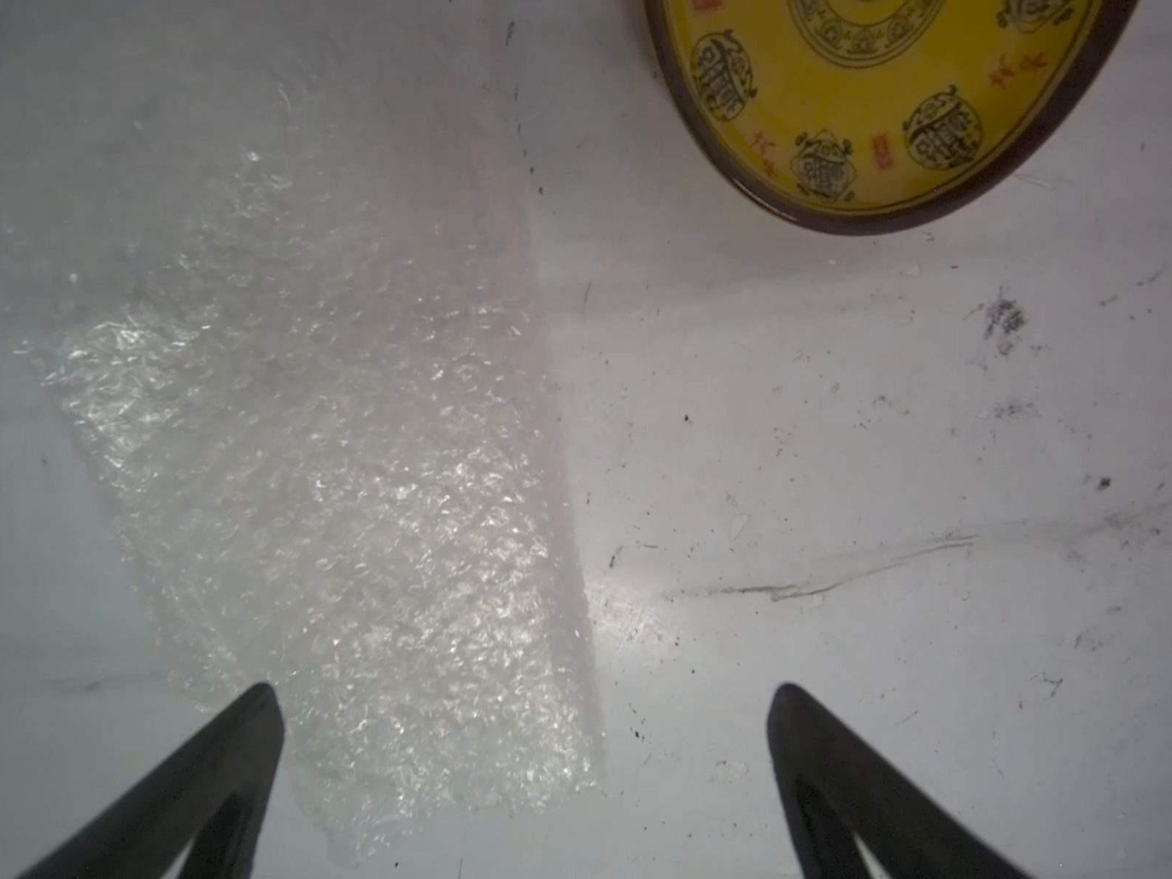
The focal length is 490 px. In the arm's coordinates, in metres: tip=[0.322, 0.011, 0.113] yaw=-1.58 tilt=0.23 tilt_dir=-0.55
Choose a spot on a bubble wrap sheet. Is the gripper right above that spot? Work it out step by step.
Bubble wrap sheet: at (251, 245)
Spot straight below the gripper: (504, 504)
Error right in the image ≈ -0.078 m
Error up in the image ≈ 0.086 m
Image right, in the arm's axes = (cos(yaw), sin(yaw)) = (cos(-1.58), sin(-1.58)) = (-0.009, -1.000)
Image up, in the arm's axes = (-sin(yaw), cos(yaw)) = (1.000, -0.009)
Move = error right × image right + error up × image up = -0.078 × (-0.009, -1.000) + 0.086 × (1.000, -0.009) = (0.087, 0.077) m
New position = tip + move = (0.322, 0.011) + (0.087, 0.077) = (0.409, 0.088) m
Length of the move = √(0.087² + 0.077²) = 0.116 m
Lined up (within 0.02 m)? 0.116 ≥ 0.02, so no
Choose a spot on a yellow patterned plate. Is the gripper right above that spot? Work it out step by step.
Yellow patterned plate: at (861, 111)
Spot straight below the gripper: (504, 504)
Error right in the image ≈ 0.109 m
Error up in the image ≈ 0.122 m
Image right, in the arm's axes = (cos(yaw), sin(yaw)) = (cos(-1.58), sin(-1.58)) = (-0.009, -1.000)
Image up, in the arm's axes = (-sin(yaw), cos(yaw)) = (1.000, -0.009)
Move = error right × image right + error up × image up = 0.109 × (-0.009, -1.000) + 0.122 × (1.000, -0.009) = (0.121, -0.110) m
New position = tip + move = (0.322, 0.011) + (0.121, -0.110) = (0.443, -0.099) m
Length of the move = √(0.121² + (-0.110)²) = 0.164 m
Lined up (within 0.02 m)? 0.164 ≥ 0.02, so no
